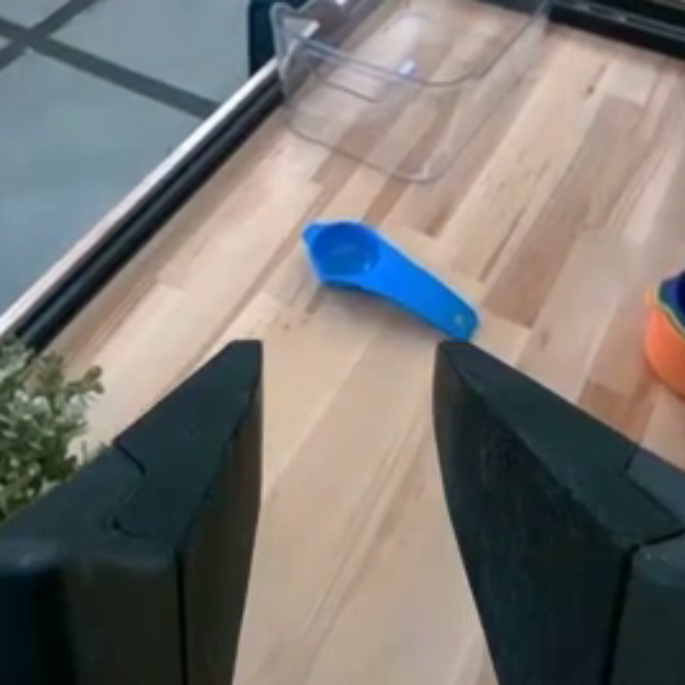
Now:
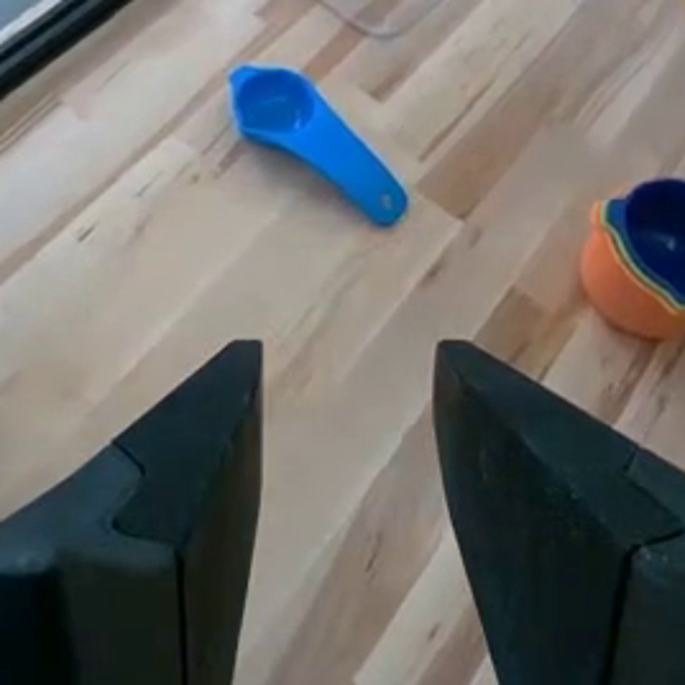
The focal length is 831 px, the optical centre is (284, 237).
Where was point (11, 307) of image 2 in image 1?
hidden
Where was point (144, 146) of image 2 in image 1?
[237, 305]
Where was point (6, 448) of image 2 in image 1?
hidden
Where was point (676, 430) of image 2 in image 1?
out of view
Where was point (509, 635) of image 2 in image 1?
on the gripper
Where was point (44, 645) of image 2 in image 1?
on the gripper
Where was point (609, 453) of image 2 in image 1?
on the gripper
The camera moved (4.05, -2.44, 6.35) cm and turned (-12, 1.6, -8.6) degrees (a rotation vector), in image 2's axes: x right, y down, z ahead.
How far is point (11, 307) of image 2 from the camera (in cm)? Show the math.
Same point in image 1: hidden, so can't triangulate
Depth by eye: about 45.1 cm
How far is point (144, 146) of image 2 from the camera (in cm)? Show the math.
Same point in image 1: (237, 305)
Lens distortion: small
With the camera's turn undone = (237, 305) rotated by (12, -1.6, 8.6) degrees = (217, 121)
Parallax in x = 217 - 144 = 73 px
Pixels from centre = 217 - 284 = -67 px
Depth = (focal length * move right - pixels from centre * move ahead) / parallax = (831 * 4.05 - (-67) * 6.35) / 73 = (3365.55 - (-425.45)) / 73 = 3791 / 73 = 51.9 cm
